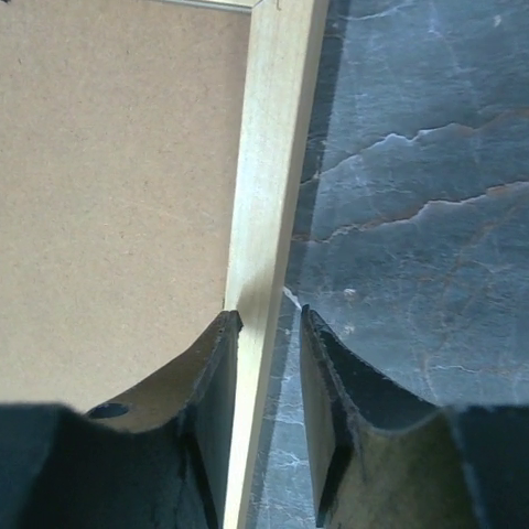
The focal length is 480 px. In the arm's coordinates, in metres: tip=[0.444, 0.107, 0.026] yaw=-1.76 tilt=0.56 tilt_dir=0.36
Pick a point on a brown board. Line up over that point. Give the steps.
Brown board: at (23, 123)
Spot straight below the gripper: (275, 309)
Gap right in the image ≈ -0.096 m
Gap up in the image ≈ 0.054 m
Image right, in the arm's axes = (cos(yaw), sin(yaw)) = (cos(-1.76), sin(-1.76)) = (-0.188, -0.982)
Image up, in the arm's axes = (-sin(yaw), cos(yaw)) = (0.982, -0.188)
Move = gap right × image right + gap up × image up = -0.096 × (-0.188, -0.982) + 0.054 × (0.982, -0.188) = (0.071, 0.084) m
Target = tip + move = (0.444, 0.107) + (0.071, 0.084) = (0.515, 0.191) m
Distance to move = √(0.071² + 0.084²) = 0.110 m
Lined up before the move (within 0.02 m)? 0.110 ≥ 0.02, so no
